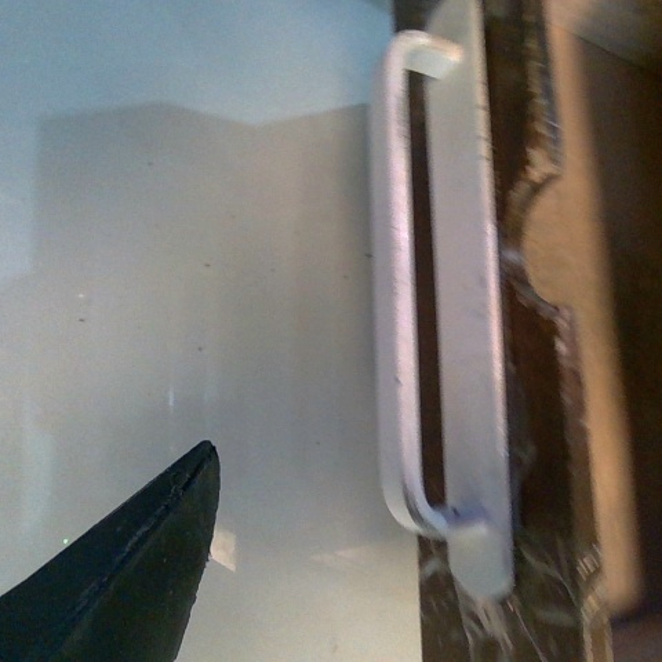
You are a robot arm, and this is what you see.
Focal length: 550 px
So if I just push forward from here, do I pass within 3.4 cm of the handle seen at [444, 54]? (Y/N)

N

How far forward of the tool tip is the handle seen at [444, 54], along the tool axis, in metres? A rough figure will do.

Approx. 0.15 m

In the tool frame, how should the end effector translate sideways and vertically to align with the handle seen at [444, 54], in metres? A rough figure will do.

0.01 m right, then 0.06 m up

